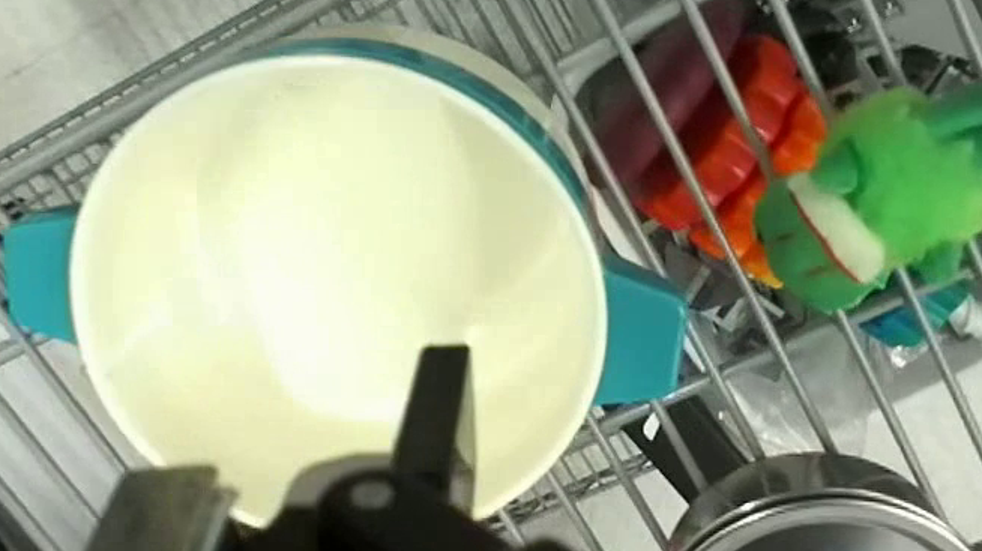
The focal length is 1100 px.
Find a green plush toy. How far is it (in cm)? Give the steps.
Position in the image: (891, 203)
Edges: (839, 121), (961, 248)
Apparent span = sqrt((961 - 839)^2 + (248 - 121)^2) = 176 px
True span: about 4.5 cm
Depth = focal length * true span / apparent span = 1100 * 4.5 / 176 = 28.1 cm
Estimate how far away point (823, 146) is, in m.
0.291
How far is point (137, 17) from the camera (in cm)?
104.9
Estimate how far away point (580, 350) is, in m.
0.266
